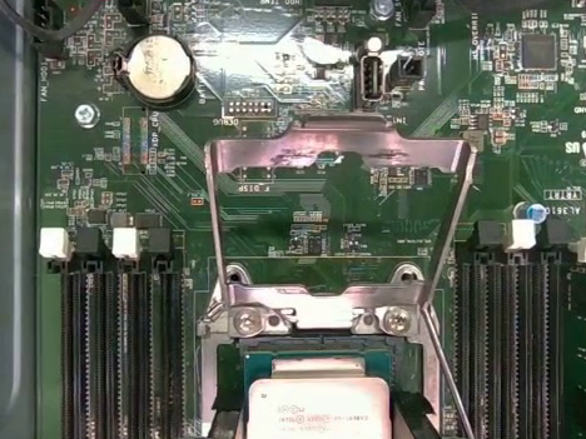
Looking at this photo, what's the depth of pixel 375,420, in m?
That's 0.15 metres.

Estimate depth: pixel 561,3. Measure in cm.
Roughly 16 centimetres.

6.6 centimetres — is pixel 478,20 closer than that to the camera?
No

